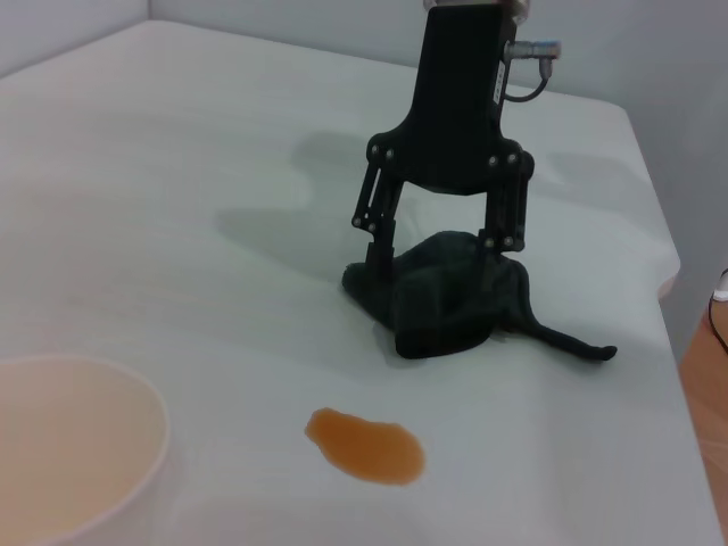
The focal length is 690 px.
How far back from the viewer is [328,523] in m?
0.274

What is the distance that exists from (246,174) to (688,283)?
2.102 ft

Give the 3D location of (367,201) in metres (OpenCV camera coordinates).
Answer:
(0.007, -0.042, 0.393)

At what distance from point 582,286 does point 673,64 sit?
0.451 meters

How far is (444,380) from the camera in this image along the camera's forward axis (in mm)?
357

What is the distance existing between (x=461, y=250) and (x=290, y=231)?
11.6 cm

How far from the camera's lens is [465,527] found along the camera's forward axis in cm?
28.1

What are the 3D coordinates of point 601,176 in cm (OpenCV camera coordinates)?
(21.9, -8.9, 62.3)

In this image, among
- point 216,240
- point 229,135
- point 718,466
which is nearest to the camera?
point 216,240

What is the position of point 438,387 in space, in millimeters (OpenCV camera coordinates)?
(42, 57, 352)

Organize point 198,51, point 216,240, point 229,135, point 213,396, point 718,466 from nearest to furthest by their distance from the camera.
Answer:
point 213,396 < point 216,240 < point 229,135 < point 198,51 < point 718,466

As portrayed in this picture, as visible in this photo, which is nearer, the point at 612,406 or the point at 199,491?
the point at 199,491

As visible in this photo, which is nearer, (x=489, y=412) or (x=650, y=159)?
(x=489, y=412)

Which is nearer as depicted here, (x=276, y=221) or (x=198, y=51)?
(x=276, y=221)

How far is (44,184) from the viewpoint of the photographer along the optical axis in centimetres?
47.6

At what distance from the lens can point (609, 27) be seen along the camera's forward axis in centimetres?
77.5

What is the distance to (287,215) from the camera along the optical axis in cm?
48.6

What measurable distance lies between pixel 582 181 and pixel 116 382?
19.50 inches

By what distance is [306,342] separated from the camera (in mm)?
368

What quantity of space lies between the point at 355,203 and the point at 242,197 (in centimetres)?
8.3

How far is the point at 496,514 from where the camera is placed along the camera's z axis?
0.949 feet

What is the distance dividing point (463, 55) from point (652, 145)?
1.902ft

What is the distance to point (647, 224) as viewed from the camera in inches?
21.68
